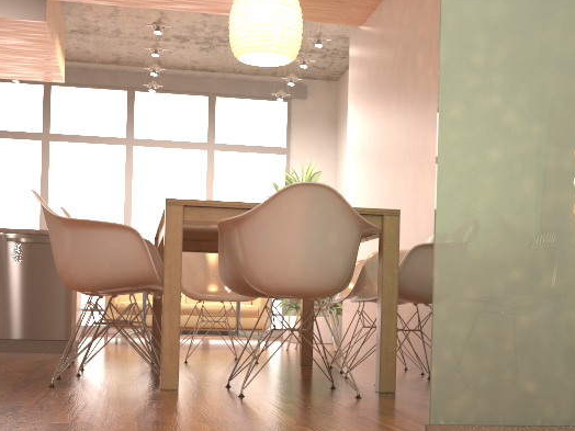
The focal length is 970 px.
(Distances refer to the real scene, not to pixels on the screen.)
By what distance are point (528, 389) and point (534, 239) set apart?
1.46ft

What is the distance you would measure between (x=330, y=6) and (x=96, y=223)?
4.28 metres

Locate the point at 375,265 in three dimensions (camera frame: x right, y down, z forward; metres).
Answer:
(0.48, 0.28, 5.24)

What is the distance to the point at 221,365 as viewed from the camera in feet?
19.7

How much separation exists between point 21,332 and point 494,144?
499 centimetres

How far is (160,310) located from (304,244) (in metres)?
2.36

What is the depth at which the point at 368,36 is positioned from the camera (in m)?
8.14

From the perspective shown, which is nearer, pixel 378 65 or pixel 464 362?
pixel 464 362

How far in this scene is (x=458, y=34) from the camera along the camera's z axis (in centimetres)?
287

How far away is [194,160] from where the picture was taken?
1250cm

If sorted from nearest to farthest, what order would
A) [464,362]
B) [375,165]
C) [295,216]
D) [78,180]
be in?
[464,362] → [295,216] → [375,165] → [78,180]

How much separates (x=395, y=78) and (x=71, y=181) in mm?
6152

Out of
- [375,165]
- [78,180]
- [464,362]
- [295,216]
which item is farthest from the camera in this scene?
[78,180]

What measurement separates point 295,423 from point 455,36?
125 centimetres

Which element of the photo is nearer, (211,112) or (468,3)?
(468,3)

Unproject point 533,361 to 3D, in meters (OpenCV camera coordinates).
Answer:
(0.73, 0.43, 2.81)

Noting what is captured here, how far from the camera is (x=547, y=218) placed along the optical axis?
2861mm

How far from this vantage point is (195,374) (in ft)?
16.8

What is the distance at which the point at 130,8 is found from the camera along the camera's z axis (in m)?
10.1

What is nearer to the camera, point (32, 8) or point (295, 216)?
point (295, 216)

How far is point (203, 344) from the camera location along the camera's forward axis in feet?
31.6

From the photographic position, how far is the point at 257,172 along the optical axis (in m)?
12.6

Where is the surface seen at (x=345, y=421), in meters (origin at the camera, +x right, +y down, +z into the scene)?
(0.18, 0.65, 3.02)
